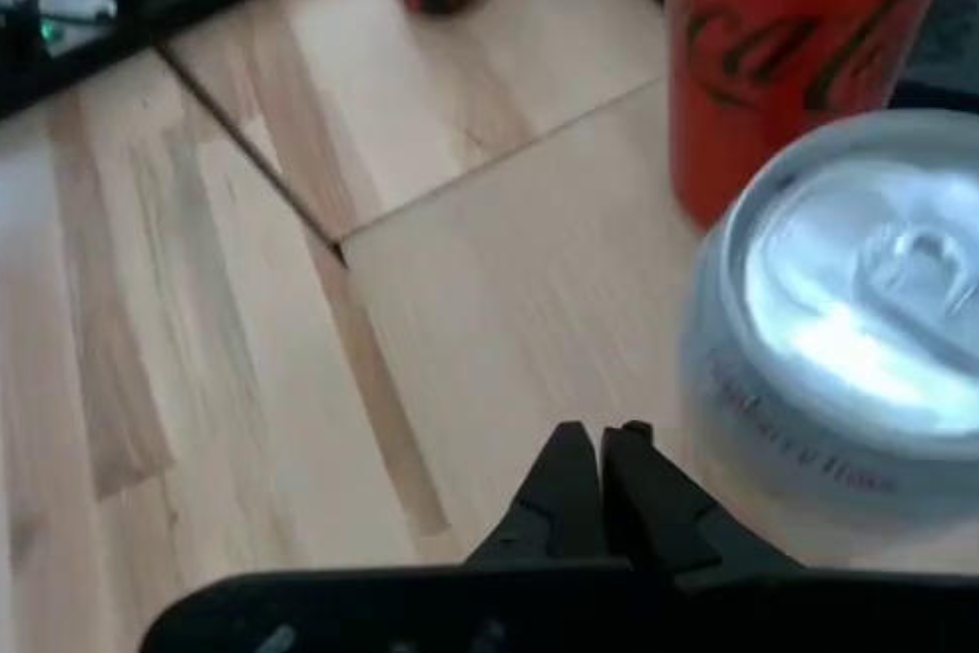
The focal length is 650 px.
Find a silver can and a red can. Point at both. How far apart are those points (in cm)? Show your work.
Silver can: pixel (918, 317), depth: about 12.2 cm
Red can: pixel (790, 50), depth: about 15.6 cm
Offset across the image: about 6.7 cm
Depth offset = 15.6 - 12.2 = 3.4 cm
Distance = sqrt(offset across the image^2 + depth offset^2) = sqrt(6.7^2 + 3.4^2) = 7.5 cm
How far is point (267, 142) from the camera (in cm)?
37.0
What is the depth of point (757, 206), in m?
0.134
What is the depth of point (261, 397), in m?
0.302
